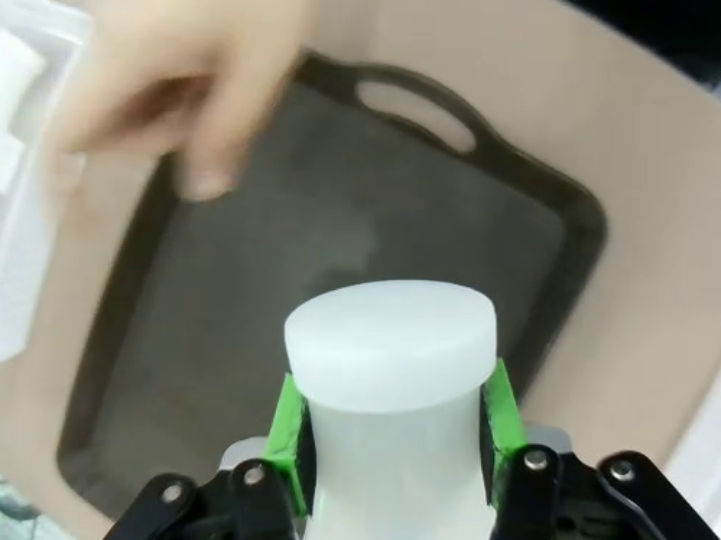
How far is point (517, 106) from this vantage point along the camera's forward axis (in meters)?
0.325

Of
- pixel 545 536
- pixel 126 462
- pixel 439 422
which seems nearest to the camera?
pixel 545 536

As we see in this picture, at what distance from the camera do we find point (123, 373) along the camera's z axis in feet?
1.213

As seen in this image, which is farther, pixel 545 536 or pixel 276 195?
pixel 276 195

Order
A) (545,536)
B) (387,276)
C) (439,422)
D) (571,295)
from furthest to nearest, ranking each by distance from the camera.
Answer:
(387,276)
(571,295)
(439,422)
(545,536)

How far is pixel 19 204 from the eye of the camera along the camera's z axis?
0.998ft

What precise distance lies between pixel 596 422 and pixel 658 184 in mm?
171

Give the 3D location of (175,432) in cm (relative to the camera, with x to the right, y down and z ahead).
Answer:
(-14.1, 12.2, 36.8)

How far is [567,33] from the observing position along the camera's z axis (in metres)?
0.317

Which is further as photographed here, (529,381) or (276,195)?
(276,195)

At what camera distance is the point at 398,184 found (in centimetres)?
33.4

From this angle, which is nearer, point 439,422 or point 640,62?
point 439,422

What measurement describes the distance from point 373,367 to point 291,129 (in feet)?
0.850

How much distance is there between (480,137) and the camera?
1.001ft

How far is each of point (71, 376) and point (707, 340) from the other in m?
0.492

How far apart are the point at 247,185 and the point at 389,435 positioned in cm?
26.2

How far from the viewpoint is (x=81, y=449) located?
1.228 feet

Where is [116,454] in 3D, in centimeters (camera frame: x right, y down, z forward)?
(-20.1, 14.8, 37.9)

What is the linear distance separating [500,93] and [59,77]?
34.9 centimetres

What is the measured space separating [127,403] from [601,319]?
1.157 ft

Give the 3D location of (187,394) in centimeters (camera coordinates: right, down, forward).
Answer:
(-12.8, 9.1, 36.4)

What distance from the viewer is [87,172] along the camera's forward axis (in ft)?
1.213

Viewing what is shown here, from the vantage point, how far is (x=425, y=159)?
0.331 m
